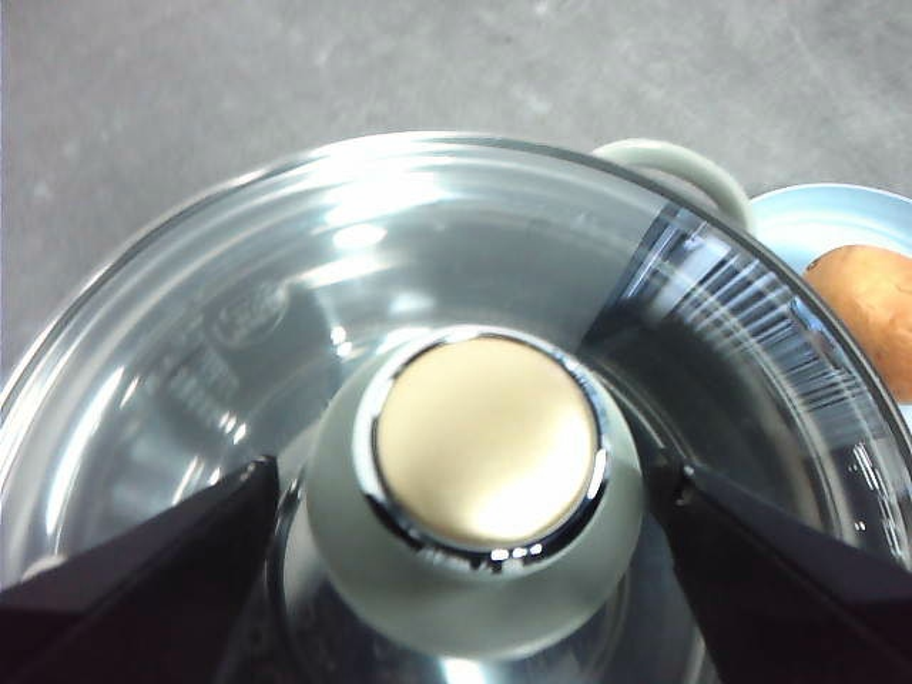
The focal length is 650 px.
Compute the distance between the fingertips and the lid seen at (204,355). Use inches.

4.2

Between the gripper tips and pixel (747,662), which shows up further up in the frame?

The gripper tips

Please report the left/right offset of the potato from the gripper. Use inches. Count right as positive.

7.3

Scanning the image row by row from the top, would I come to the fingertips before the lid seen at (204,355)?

No

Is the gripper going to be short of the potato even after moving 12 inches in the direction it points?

No

